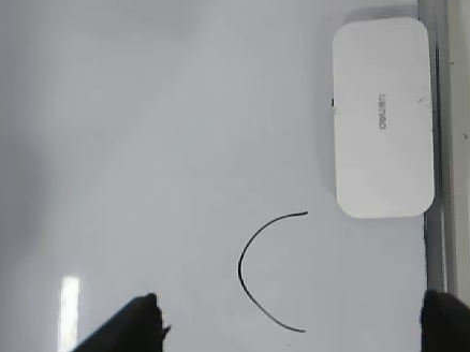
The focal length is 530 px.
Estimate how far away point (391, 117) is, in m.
0.330
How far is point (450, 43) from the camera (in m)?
0.361
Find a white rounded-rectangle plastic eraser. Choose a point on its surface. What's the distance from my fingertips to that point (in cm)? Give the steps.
Where the fingertips would meet: pixel (288, 329), depth ≈ 12.1 cm
White rounded-rectangle plastic eraser: pixel (382, 82), depth ≈ 33.3 cm
Forward = object depth − fingertip depth = 33.3 − 12.1 = 21.2 cm
Right of the fingertips ≈ 5.7 cm
Down from the fingertips ≈ -11.2 cm
Total distance = √(forward² + right² + down²) = √(21.2² + 5.7² + (-11.2)²) = 24.6 cm
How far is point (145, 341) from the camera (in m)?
0.107
